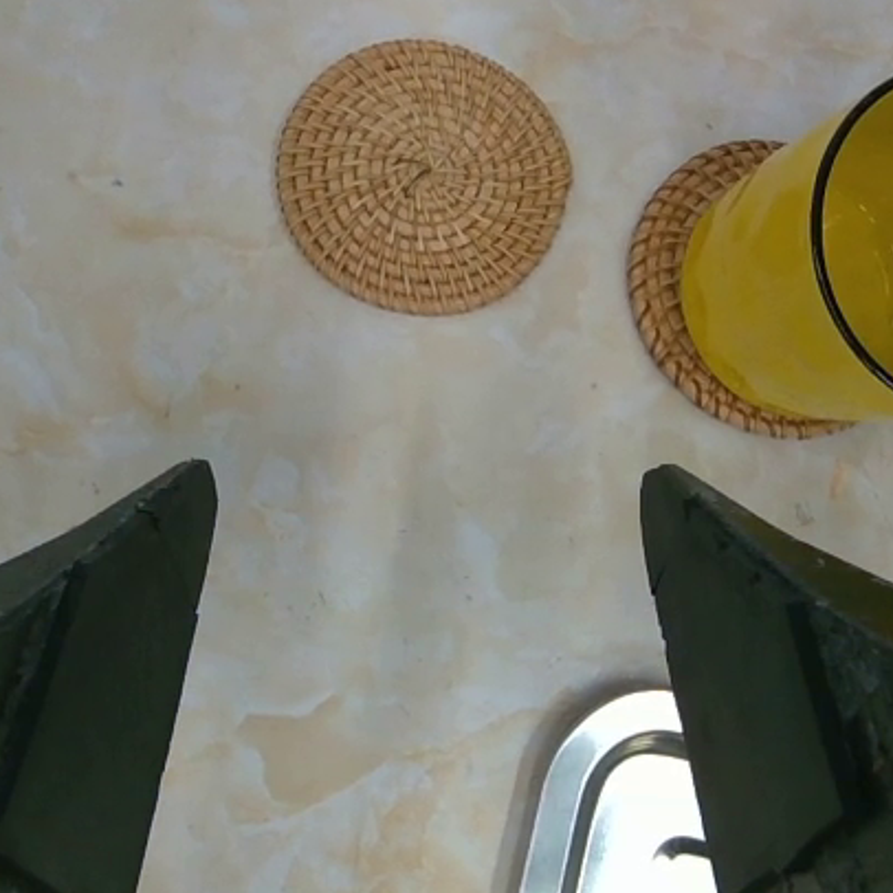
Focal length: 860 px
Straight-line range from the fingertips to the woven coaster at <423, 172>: 0.17 m.
